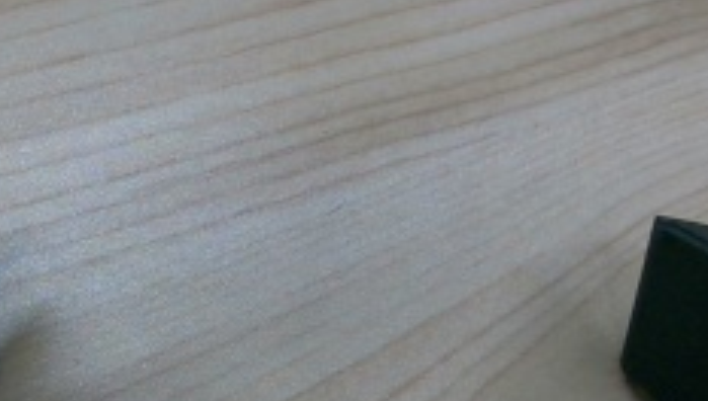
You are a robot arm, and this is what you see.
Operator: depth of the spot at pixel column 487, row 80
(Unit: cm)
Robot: ~13.1 centimetres
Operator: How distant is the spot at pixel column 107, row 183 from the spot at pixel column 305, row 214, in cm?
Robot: ~3.4 centimetres
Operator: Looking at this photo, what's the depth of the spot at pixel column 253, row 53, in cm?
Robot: ~12.7 centimetres
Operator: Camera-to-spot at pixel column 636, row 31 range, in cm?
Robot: ~14.3 centimetres
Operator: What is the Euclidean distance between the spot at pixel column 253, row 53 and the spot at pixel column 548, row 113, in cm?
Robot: ~5.6 centimetres
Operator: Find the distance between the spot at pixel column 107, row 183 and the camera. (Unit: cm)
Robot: ~10.9 centimetres
